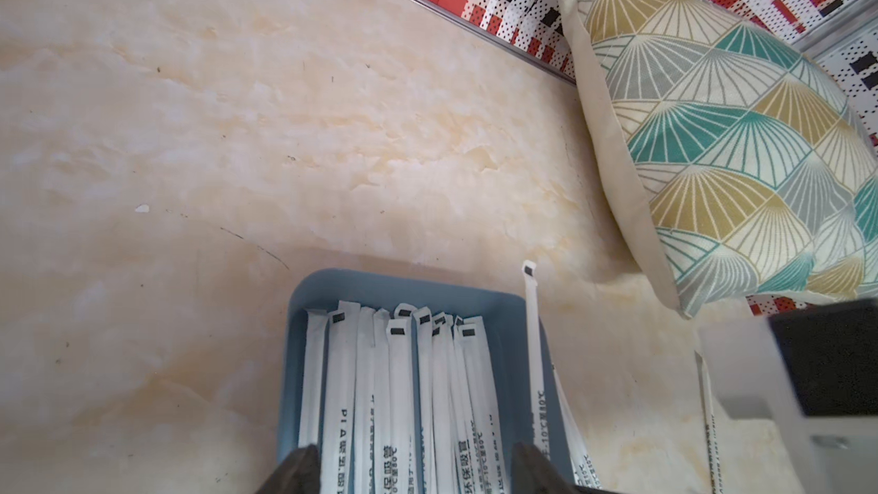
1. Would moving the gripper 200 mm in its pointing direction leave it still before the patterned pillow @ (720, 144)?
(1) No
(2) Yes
(2) Yes
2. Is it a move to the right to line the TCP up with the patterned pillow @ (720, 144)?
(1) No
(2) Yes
(2) Yes
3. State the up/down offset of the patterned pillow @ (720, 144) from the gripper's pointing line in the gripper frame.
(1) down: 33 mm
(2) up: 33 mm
(2) up: 33 mm
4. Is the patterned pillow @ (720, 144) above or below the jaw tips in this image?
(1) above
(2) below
(1) above
